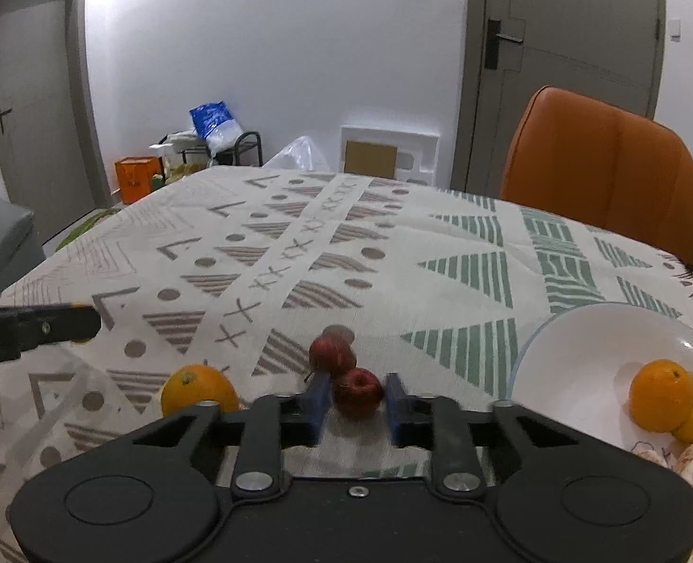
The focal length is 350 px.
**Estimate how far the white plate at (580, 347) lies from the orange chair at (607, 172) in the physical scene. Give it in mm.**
553

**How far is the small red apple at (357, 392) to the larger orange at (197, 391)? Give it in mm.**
73

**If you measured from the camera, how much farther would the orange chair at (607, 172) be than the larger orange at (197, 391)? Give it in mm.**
364

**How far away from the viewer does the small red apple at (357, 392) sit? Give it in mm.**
154

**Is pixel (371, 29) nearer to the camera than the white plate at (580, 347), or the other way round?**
white plate at (580, 347)

